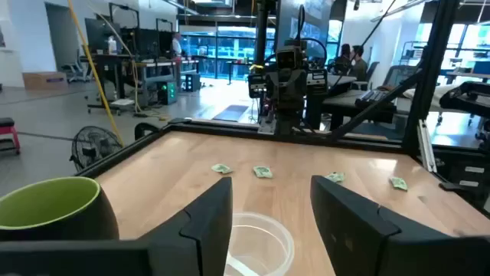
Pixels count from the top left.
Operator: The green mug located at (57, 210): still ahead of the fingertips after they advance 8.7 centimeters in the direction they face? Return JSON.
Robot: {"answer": true}
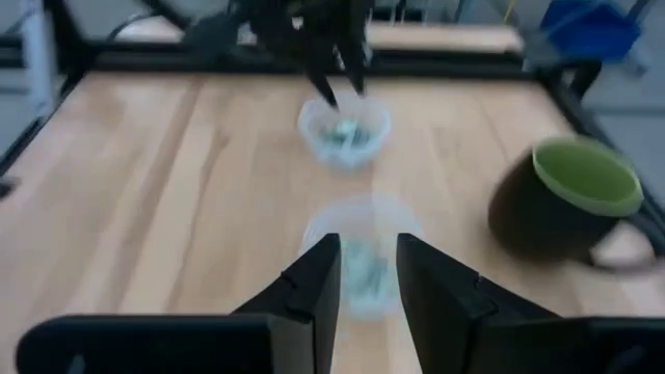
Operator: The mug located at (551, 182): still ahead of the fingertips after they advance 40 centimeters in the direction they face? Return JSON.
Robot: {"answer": false}
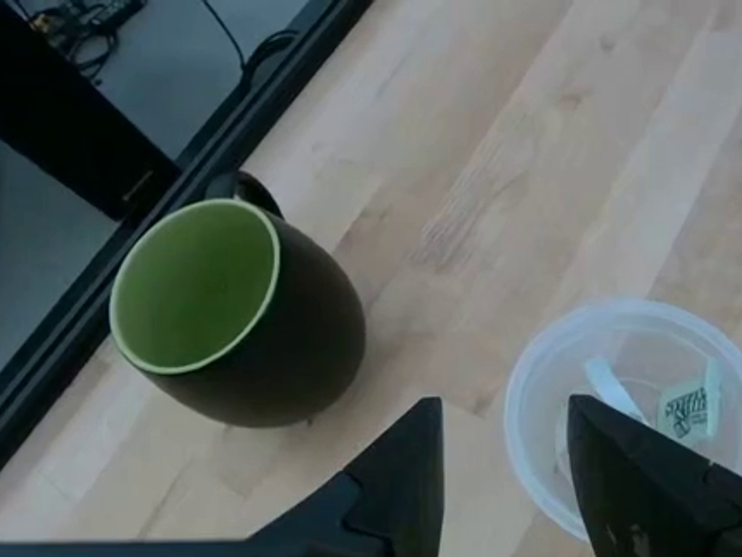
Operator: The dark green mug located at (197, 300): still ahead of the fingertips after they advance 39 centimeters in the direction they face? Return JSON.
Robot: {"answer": false}
